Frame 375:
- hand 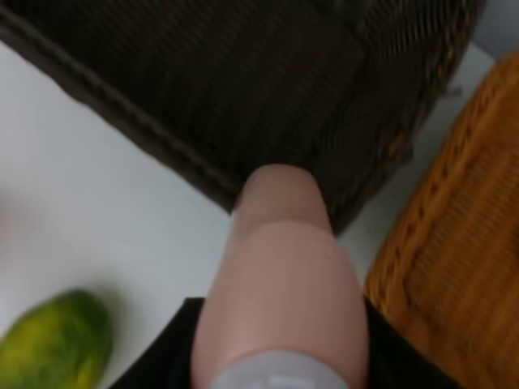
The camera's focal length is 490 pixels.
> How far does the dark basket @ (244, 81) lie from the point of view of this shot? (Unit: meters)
about 0.314 metres
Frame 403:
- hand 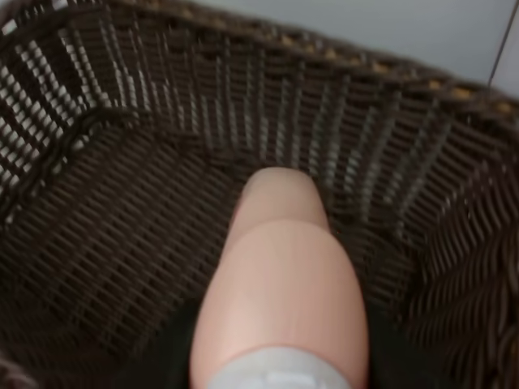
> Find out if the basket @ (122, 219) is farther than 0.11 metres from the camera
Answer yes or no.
yes
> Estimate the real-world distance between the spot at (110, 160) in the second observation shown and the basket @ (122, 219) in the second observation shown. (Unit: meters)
about 0.044 metres
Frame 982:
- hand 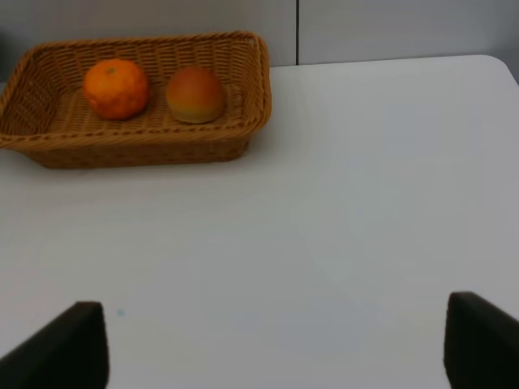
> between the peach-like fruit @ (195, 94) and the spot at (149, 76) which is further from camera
the spot at (149, 76)
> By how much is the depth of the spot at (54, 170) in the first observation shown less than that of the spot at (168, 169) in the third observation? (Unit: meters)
0.222 metres
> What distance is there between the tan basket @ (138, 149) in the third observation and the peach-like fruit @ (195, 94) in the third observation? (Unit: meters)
about 0.089 metres
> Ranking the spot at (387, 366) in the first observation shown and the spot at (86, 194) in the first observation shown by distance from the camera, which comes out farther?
the spot at (86, 194) in the first observation shown
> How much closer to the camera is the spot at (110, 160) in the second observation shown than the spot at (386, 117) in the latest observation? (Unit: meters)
0.289 metres
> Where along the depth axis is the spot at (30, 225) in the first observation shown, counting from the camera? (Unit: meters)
about 0.322 metres
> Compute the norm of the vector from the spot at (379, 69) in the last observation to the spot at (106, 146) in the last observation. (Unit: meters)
about 0.373 metres
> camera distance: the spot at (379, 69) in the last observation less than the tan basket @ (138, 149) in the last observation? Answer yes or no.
no
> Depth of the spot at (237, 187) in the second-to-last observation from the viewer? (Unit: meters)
about 0.279 metres
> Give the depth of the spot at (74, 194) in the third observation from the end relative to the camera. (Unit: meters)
about 0.326 metres
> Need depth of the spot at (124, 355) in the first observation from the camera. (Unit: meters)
about 0.313 metres
